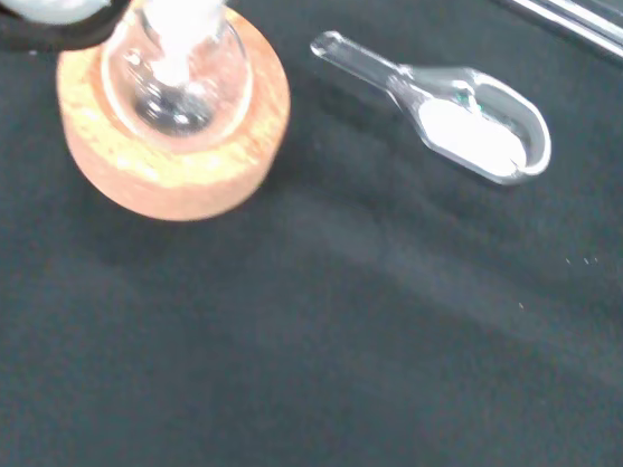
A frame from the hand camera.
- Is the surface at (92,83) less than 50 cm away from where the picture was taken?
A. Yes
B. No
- A
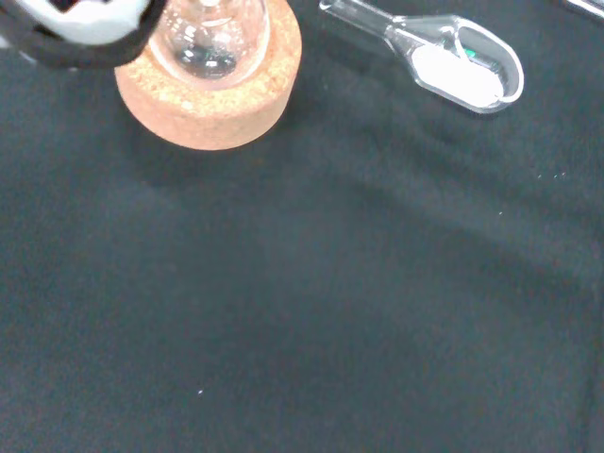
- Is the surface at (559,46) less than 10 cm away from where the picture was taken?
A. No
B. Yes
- A
